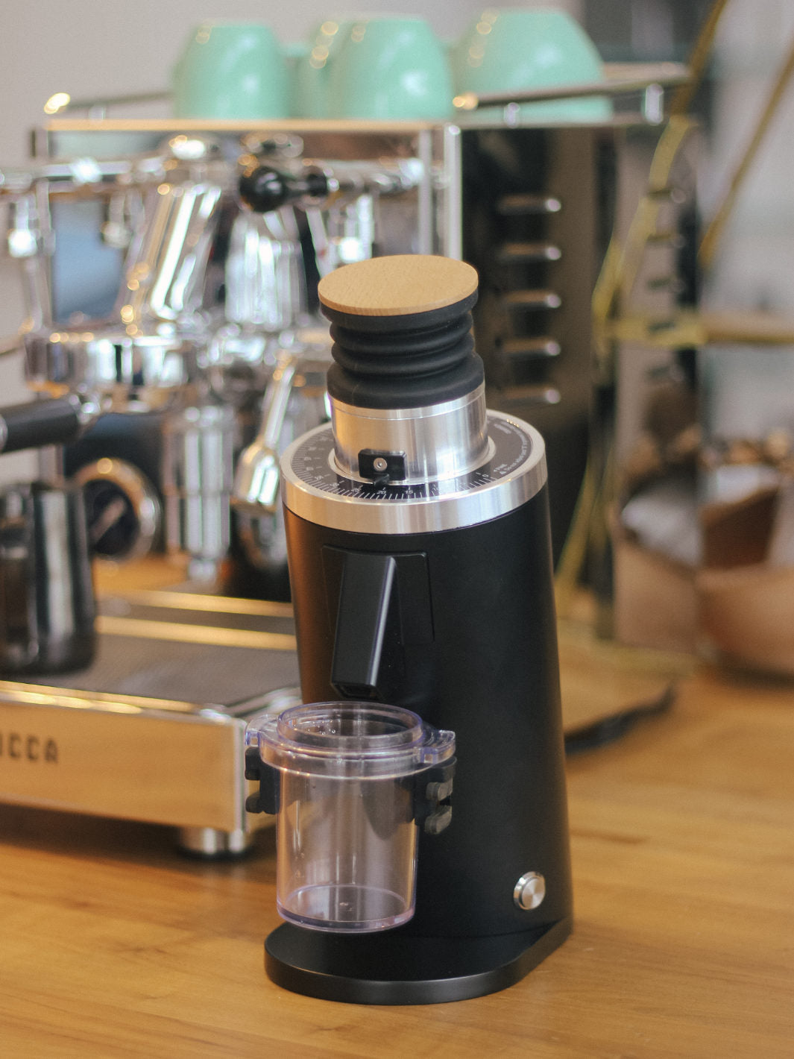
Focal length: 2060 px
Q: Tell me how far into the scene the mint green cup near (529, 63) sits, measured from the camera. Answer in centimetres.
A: 119.6 centimetres
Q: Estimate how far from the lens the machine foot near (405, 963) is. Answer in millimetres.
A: 873 millimetres
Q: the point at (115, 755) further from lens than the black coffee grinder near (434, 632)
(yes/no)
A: yes
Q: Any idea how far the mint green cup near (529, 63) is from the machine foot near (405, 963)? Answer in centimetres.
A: 56.4 centimetres
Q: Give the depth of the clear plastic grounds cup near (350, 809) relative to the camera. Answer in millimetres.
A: 838 millimetres
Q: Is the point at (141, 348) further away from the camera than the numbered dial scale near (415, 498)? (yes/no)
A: yes
